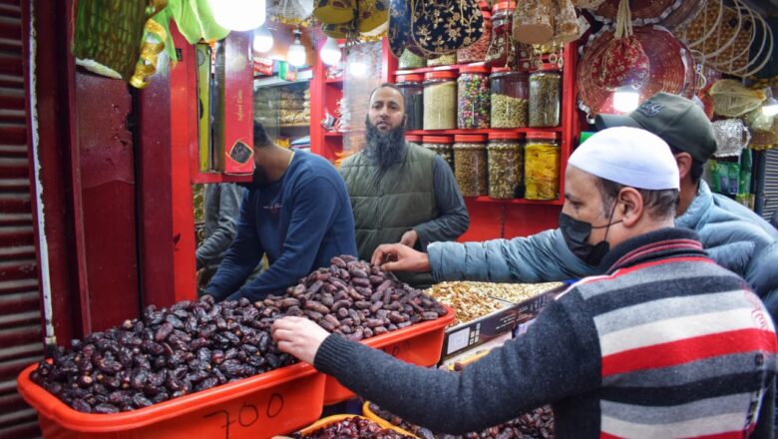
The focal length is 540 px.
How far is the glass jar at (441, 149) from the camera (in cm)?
419.1
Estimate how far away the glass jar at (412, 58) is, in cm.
443.0
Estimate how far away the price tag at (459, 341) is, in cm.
218.0
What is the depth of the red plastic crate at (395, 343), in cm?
152.5
